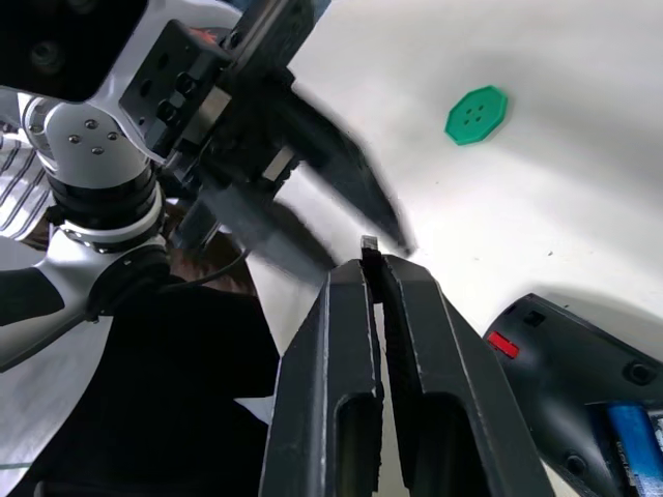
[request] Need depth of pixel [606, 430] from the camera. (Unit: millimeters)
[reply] Approx. 147 millimeters.
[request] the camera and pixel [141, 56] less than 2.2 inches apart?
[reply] No.
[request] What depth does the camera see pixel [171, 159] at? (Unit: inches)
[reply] Approx. 5.1 inches.
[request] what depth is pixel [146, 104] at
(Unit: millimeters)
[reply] Approx. 126 millimeters.
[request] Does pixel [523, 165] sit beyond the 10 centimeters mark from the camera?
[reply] Yes.
